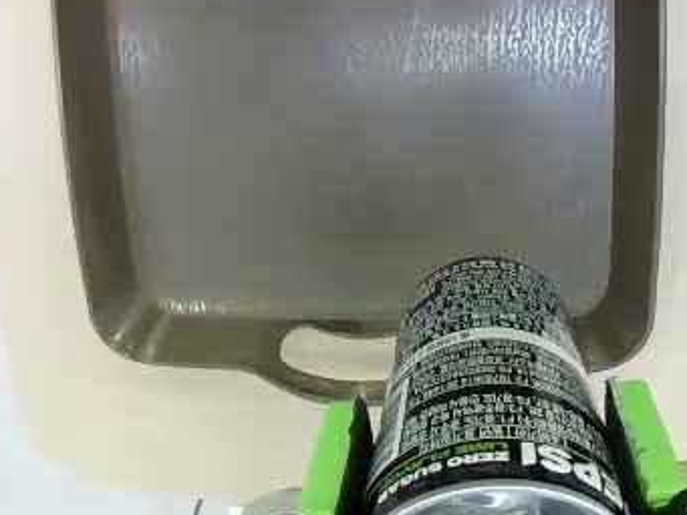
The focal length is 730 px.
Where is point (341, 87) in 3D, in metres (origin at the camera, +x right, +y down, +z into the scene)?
(-0.002, -0.080, 0.336)

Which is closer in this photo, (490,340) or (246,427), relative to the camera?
(490,340)

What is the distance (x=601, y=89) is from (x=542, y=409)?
239 mm

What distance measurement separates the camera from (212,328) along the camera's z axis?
15.20 inches

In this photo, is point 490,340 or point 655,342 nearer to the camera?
point 490,340

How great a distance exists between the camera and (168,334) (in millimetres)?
389

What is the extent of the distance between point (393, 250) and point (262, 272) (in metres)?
0.070

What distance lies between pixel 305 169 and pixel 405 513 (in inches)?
10.46

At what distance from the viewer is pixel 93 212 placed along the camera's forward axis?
36.6 cm

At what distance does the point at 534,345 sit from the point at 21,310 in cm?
36.6

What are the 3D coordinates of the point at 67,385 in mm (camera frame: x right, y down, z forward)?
(-174, 79, 430)

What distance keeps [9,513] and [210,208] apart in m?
0.310

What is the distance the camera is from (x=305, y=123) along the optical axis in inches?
13.59

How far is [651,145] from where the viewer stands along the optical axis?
303mm

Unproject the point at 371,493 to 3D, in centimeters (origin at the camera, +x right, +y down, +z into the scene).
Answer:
(0.4, 3.9, 11.7)

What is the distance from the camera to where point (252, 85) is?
34.4 cm

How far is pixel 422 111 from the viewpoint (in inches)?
13.12

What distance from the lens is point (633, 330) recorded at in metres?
0.330

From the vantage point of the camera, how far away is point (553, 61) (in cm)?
31.4

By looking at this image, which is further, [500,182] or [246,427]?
[246,427]

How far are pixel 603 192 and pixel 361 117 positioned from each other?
0.121 metres

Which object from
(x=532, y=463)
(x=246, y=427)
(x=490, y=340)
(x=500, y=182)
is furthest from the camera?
(x=246, y=427)

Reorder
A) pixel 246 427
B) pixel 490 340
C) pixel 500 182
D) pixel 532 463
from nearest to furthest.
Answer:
1. pixel 532 463
2. pixel 490 340
3. pixel 500 182
4. pixel 246 427
